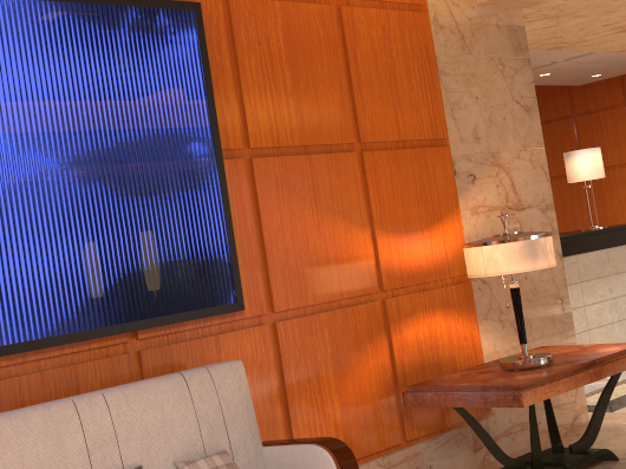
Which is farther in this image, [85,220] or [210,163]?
[210,163]

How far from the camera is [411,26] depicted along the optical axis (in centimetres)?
603

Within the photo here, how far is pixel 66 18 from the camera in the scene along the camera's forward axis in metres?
4.33

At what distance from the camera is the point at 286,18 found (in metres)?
5.32

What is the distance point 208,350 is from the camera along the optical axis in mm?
4729

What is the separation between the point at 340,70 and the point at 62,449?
8.61 feet

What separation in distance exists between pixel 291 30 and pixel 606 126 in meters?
9.79

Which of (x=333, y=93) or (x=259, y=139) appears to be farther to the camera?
(x=333, y=93)

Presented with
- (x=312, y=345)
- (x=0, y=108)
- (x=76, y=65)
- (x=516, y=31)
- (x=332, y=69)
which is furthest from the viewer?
(x=516, y=31)

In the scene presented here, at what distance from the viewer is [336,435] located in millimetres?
5226

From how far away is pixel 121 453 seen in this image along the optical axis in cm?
399

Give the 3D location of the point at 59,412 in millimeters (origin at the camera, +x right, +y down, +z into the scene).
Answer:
(-942, 662, 3888)

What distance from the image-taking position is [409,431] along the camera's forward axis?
5.61 m

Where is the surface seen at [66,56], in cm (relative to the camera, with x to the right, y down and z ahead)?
(-103, -75, 431)

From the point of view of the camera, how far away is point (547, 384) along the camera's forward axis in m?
5.01

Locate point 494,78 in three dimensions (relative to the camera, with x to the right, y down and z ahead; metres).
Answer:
(1.14, -0.99, 6.62)

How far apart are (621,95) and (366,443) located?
991cm

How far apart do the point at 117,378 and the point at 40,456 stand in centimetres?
65

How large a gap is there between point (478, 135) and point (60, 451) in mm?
3536

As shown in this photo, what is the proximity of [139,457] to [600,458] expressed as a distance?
2848 mm

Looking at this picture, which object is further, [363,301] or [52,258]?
[363,301]

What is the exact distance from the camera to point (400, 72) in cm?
591

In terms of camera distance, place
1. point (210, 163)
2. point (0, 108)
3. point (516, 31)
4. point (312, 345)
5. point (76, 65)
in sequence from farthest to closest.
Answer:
point (516, 31) > point (312, 345) > point (210, 163) > point (76, 65) > point (0, 108)
